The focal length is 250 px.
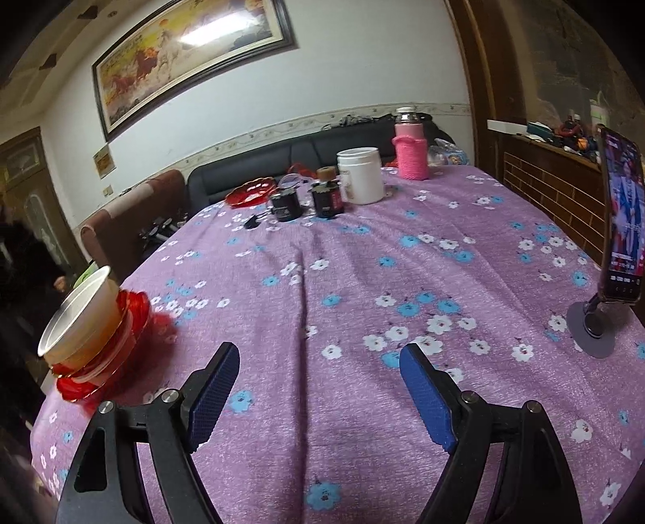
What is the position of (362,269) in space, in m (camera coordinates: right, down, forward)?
(0.054, -0.011, 0.305)

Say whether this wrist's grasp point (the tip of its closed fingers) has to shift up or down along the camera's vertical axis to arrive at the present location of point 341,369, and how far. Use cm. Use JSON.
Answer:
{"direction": "down", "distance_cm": 3.9}

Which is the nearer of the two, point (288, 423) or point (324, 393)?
point (288, 423)

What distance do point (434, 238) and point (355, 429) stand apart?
278mm

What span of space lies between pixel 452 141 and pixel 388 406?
5.504 feet

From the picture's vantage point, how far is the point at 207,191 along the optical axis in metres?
1.533

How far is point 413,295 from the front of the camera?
0.824 feet

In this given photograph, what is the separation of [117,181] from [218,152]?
123.0cm

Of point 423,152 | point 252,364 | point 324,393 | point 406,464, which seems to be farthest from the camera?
point 423,152

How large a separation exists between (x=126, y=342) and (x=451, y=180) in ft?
2.229

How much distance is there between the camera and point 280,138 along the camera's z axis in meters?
1.550

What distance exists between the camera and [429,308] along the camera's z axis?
23.2 cm

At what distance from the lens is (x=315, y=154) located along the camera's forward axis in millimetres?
1378

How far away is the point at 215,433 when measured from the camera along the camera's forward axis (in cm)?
16.4

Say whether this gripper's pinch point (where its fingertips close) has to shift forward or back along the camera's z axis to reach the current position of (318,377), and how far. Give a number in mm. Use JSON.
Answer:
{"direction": "forward", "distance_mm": 69}

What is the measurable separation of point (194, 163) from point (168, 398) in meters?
2.084

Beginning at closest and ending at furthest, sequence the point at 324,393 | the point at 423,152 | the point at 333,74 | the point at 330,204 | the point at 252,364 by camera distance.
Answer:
the point at 324,393, the point at 252,364, the point at 330,204, the point at 423,152, the point at 333,74

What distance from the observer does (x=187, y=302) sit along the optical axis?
0.333m

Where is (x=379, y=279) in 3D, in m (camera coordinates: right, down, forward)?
(0.071, 0.002, 0.284)

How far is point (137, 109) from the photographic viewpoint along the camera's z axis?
128.7 cm

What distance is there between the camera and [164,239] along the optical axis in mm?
1291

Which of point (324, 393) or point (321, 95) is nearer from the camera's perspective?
point (324, 393)

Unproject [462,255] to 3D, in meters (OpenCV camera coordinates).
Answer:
(0.187, -0.030, 0.282)

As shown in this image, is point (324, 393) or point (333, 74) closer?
point (324, 393)

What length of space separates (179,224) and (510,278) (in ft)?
5.727

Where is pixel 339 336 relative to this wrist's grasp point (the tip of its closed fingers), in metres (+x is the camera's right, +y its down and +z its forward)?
(0.019, 0.018, 0.101)

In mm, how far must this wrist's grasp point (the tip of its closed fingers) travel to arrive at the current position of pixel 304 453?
89
